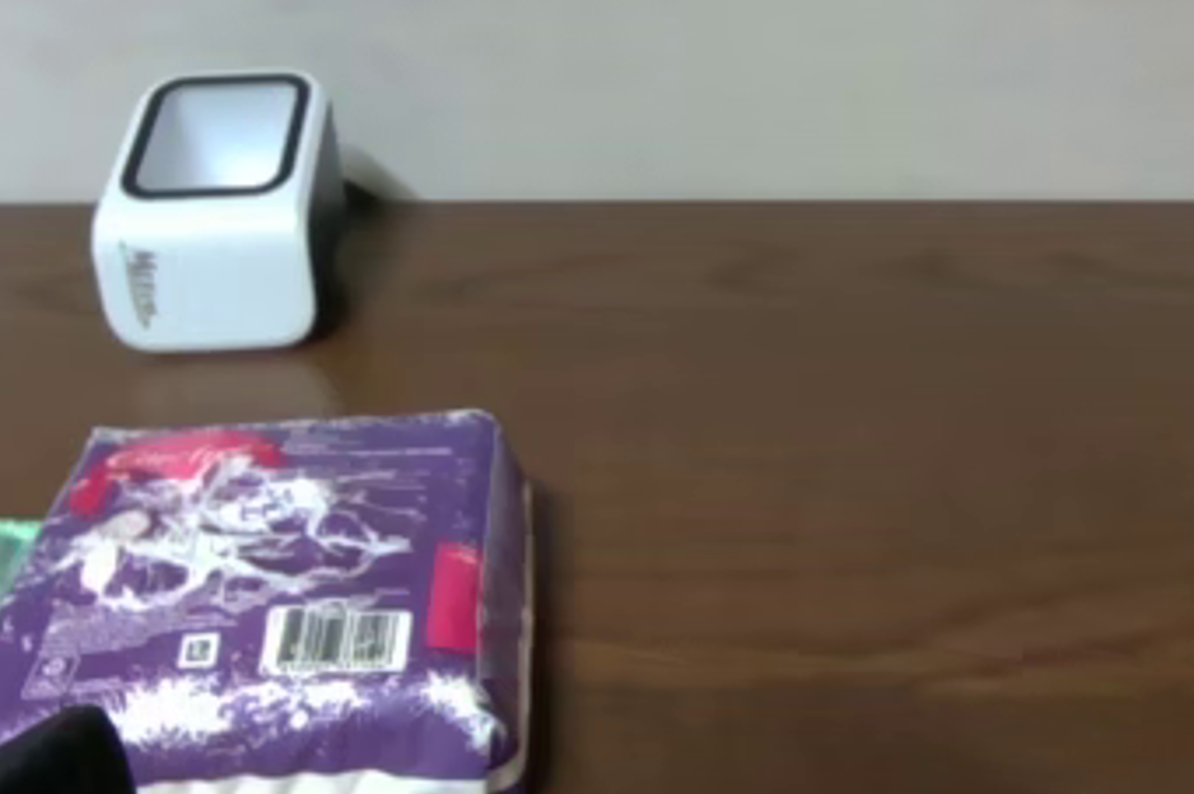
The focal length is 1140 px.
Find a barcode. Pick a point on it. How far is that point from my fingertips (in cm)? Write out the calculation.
Where the fingertips would meet: pixel (673, 793), depth ≈ 9.5 cm
Barcode: pixel (323, 641), depth ≈ 25.4 cm
Ahead = object depth - fingertip depth = 25.4 - 9.5 = 15.9 cm
Right of the fingertips ≈ -7.9 cm
Down from the fingertips ≈ 2.5 cm
Total distance = √(ahead² + right² + down²) = √(15.9² + (-7.9)² + 2.5²) = 17.9 cm
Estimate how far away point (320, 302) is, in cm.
48.6
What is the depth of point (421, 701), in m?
0.247
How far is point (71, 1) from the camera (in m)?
0.569
